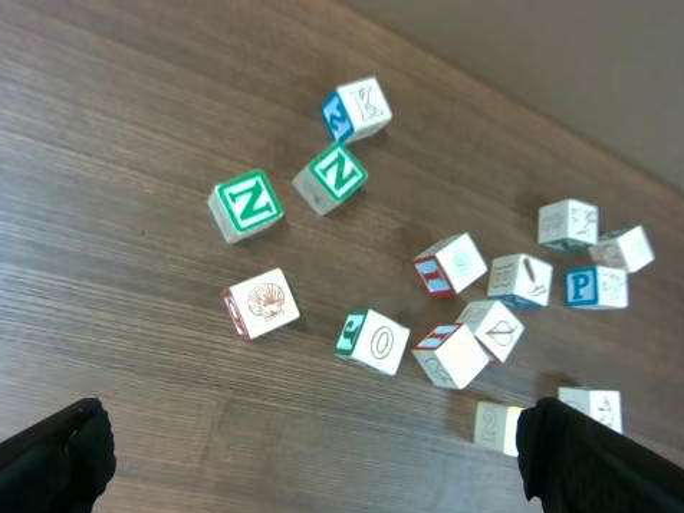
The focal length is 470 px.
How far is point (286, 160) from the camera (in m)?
0.30
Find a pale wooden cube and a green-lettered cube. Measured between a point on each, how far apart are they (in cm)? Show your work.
Pale wooden cube: pixel (259, 301), depth ≈ 24.9 cm
Green-lettered cube: pixel (246, 209), depth ≈ 25.4 cm
Gap in the image plane ≈ 5.0 cm
Depth gap = 25.4 - 24.9 = 0.5 cm
Distance = √(gap in the image plane² + depth gap²) = √(5.0² + 0.5²) = 5.0 cm
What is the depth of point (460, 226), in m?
0.34
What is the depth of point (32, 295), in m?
0.24
